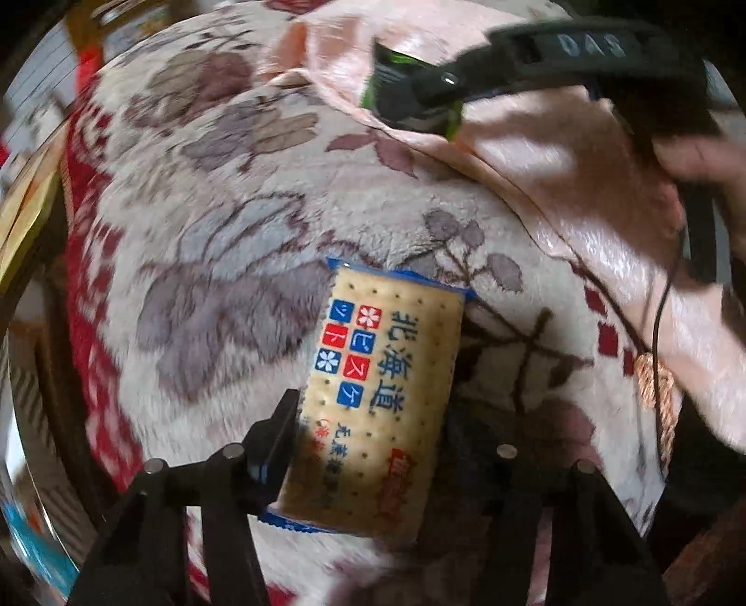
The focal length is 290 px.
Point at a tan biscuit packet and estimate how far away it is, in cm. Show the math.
Position in the image: (376, 392)
Opposite edges: (305, 388), (442, 421)
Apparent span = √((442 - 305)² + (421 - 388)²) = 141 px
Real span ≈ 5.5 cm
Depth = focal length × real span / apparent span = 290 × 5.5 / 141 = 11.3 cm
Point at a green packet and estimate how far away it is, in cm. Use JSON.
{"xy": [444, 116], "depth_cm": 9.7}
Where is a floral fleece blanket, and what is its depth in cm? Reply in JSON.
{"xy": [213, 188], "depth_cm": 17.4}
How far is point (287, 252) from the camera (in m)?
0.152
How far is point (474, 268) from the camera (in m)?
0.162
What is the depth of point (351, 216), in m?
0.166
